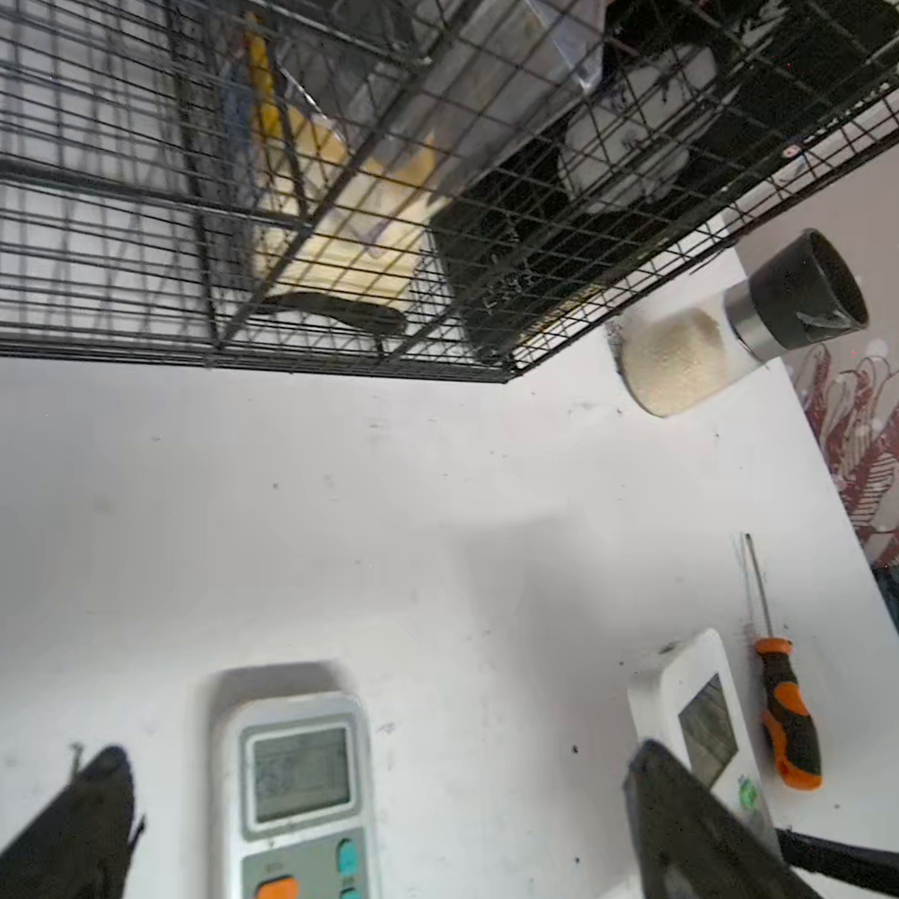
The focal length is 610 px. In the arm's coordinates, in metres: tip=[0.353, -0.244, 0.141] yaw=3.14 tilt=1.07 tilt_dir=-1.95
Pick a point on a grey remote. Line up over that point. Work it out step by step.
Grey remote: at (298, 839)
Going straight down, the gripper lands at: (137, 774)
Error right in the image ≈ 0.048 m
Error up in the image ≈ -0.017 m
Image right, in the arm's axes = (cos(yaw), sin(yaw)) = (cos(3.14), sin(3.14)) = (-1.000, 0.002)
Image up, in the arm's axes = (-sin(yaw), cos(yaw)) = (-0.002, -1.000)
Move = error right * image right + error up * image up = 0.048 * (-1.000, 0.002) + (-0.017) * (-0.002, -1.000) = (-0.048, 0.017) m
New position = tip + move = (0.353, -0.244) + (-0.048, 0.017) = (0.305, -0.227) m
Length of the move = sqrt((-0.048)^2 + 0.017^2) = 0.051 m
Lined up before moving (within 0.02 m)? 0.051 >= 0.02, so no
